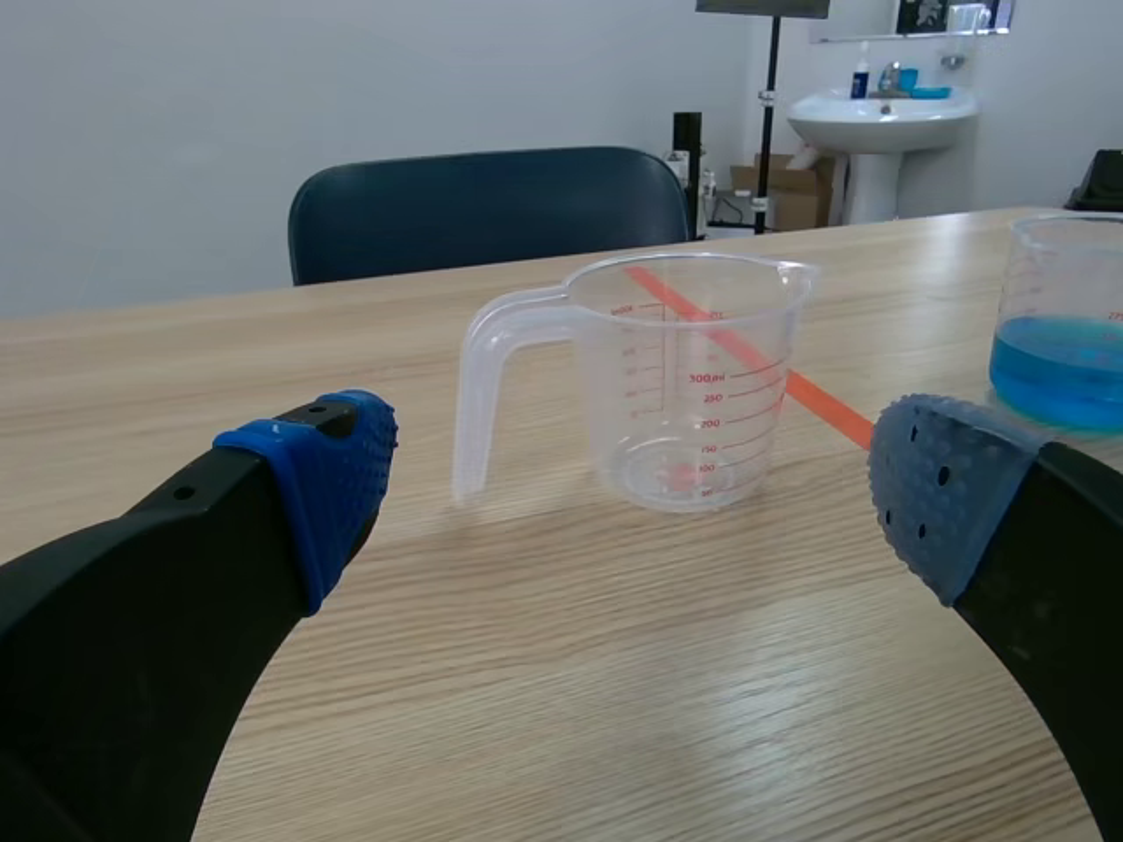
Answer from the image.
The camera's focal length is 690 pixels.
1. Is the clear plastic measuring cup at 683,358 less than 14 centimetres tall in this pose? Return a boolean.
true
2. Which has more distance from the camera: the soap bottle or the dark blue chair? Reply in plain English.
Between the dark blue chair and the soap bottle, the more distant from the lens is the soap bottle.
